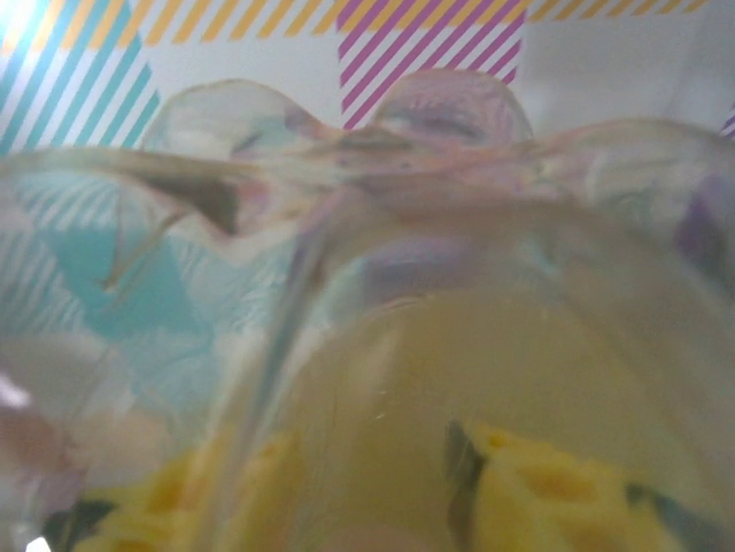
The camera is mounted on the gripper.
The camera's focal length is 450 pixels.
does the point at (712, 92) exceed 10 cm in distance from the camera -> yes
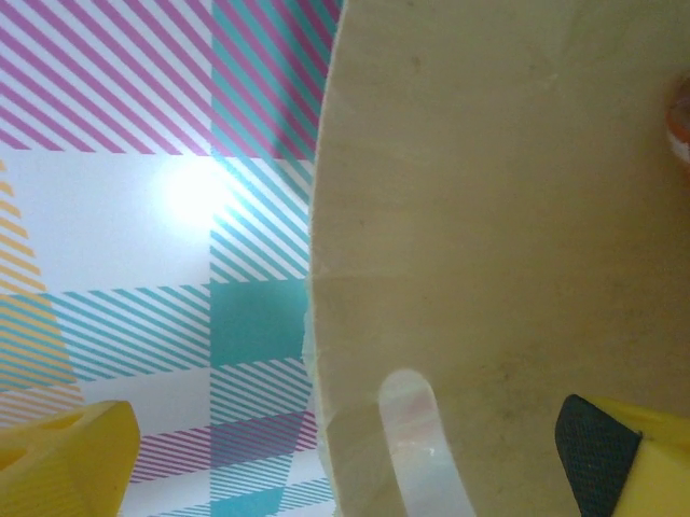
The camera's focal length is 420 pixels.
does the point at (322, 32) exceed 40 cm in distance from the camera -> no
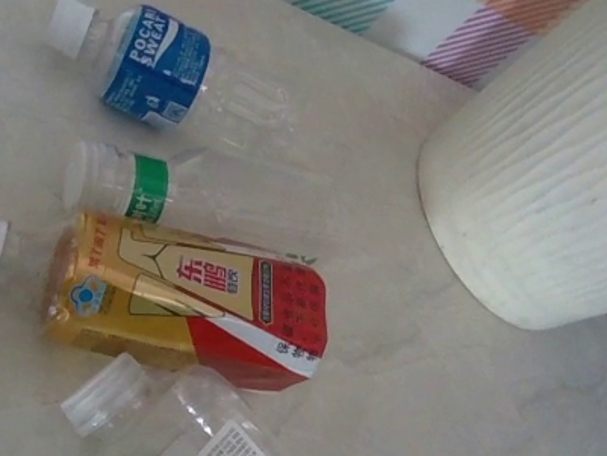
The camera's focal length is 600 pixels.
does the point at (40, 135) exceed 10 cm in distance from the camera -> yes
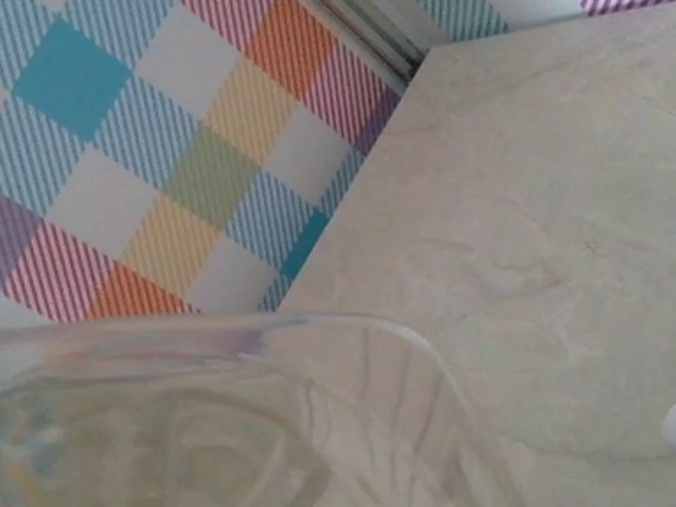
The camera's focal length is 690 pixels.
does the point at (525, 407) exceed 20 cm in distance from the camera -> yes
